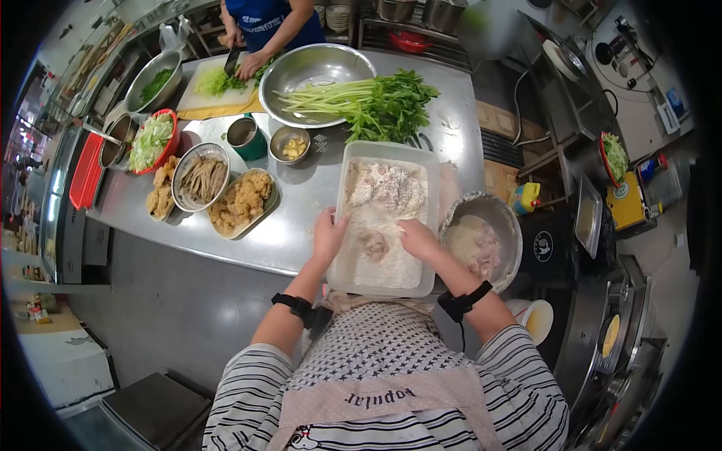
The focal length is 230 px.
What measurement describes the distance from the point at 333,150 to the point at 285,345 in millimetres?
525

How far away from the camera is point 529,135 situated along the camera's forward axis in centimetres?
162.2

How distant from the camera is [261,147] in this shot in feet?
2.109

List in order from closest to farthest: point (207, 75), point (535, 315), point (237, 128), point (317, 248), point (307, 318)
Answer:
1. point (307, 318)
2. point (317, 248)
3. point (237, 128)
4. point (207, 75)
5. point (535, 315)

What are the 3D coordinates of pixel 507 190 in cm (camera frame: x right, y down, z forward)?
(120.7, -20.7, 149.8)

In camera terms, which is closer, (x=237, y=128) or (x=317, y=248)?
(x=317, y=248)

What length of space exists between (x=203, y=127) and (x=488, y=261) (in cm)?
104.8

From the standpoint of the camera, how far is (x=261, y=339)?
0.324m

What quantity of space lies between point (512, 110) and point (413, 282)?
6.494ft

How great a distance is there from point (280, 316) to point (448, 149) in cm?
66.7

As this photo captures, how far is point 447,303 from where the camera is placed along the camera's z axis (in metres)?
0.429

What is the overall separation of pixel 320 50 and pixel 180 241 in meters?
0.777

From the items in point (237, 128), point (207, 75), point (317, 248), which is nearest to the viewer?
point (317, 248)

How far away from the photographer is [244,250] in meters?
0.624

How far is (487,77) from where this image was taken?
1461 millimetres

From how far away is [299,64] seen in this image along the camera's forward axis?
0.610m

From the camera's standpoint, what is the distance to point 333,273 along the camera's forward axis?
57.1 centimetres

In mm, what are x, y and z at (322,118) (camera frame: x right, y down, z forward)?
(-93, -316, 692)

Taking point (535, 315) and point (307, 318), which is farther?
point (535, 315)

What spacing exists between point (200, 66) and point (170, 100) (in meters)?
0.193

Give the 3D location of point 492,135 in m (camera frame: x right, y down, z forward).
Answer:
(1.143, -0.663, 1.552)

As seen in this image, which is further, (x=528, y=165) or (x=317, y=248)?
(x=528, y=165)

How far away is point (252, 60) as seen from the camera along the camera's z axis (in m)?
0.644
